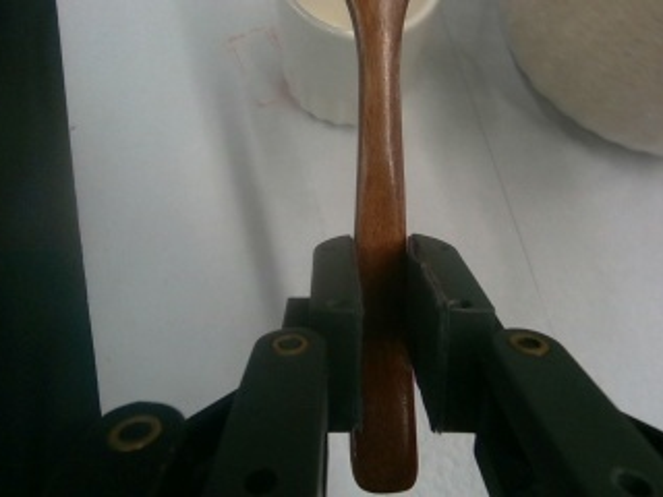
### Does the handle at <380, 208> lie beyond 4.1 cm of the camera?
yes

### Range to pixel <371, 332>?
9.3 cm

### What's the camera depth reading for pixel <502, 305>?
20.9 cm

